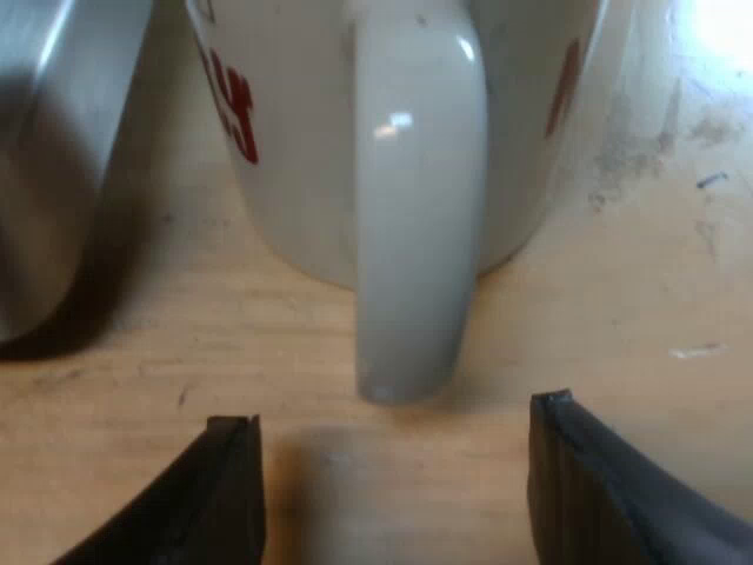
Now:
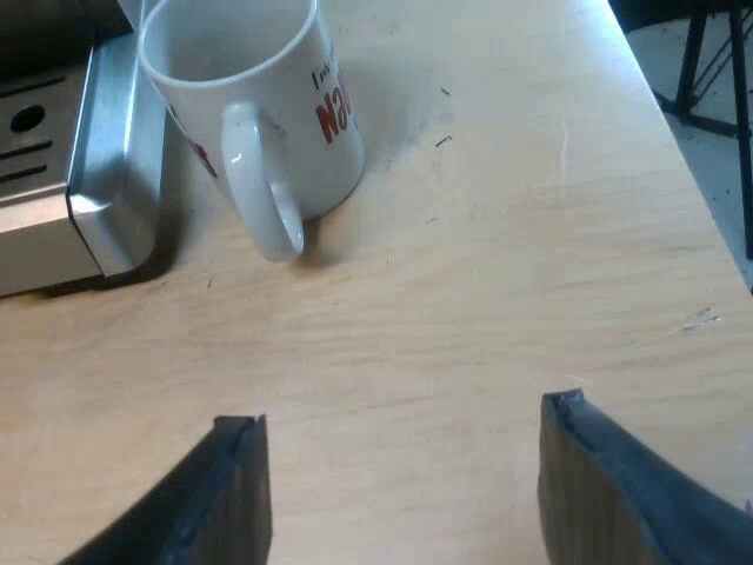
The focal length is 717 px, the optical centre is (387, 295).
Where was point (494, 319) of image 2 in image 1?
out of view
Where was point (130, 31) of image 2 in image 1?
out of view
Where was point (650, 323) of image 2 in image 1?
out of view
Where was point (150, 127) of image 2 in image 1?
[114, 21]
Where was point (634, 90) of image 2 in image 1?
out of view
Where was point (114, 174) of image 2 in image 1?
[2, 99]
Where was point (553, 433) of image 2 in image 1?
on the gripper
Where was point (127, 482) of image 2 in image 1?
out of view
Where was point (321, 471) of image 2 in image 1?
out of view
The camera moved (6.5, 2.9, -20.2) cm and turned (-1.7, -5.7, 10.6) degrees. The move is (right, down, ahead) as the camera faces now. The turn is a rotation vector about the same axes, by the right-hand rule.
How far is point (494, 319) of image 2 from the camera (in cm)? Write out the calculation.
Same point in image 1: out of view, so can't triangulate
Depth by eye ≈ 31.8 cm
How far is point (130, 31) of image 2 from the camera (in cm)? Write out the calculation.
Same point in image 1: out of view, so can't triangulate
Depth by eye ≈ 39.9 cm
